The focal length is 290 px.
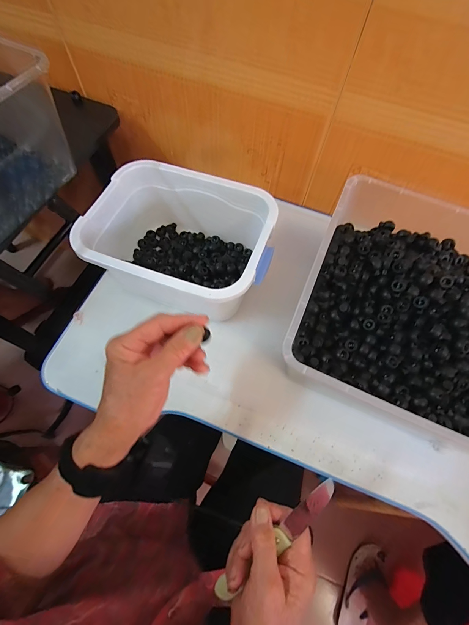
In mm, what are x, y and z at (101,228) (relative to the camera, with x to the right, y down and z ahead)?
(-195, -124, 422)

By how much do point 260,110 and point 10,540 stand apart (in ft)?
2.010

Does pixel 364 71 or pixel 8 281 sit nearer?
pixel 364 71

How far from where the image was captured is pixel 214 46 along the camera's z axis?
1.302 feet

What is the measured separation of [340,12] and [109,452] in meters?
0.526

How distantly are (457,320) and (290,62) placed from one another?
389 millimetres

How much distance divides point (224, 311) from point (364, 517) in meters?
1.054

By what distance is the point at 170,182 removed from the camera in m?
0.445

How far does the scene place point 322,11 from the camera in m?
0.332

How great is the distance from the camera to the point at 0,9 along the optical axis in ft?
1.617

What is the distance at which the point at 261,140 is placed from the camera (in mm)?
496

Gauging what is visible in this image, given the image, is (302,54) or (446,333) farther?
(302,54)

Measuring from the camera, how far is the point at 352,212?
445mm

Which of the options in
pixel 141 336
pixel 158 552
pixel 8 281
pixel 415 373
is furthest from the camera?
pixel 8 281

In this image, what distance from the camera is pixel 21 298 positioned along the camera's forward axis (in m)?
1.010

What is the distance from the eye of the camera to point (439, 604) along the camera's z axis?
2.200 feet

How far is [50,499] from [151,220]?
1.406ft

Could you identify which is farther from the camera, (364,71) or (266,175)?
(266,175)

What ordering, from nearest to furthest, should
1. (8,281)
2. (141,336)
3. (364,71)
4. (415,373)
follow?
1. (141,336)
2. (415,373)
3. (364,71)
4. (8,281)

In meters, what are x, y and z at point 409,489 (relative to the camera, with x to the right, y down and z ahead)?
(0.233, 0.234, 0.381)

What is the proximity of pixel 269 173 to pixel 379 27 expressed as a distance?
0.245 metres

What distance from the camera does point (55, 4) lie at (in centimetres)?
43.2

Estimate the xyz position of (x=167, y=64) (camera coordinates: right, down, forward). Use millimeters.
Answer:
(-103, -385, 445)
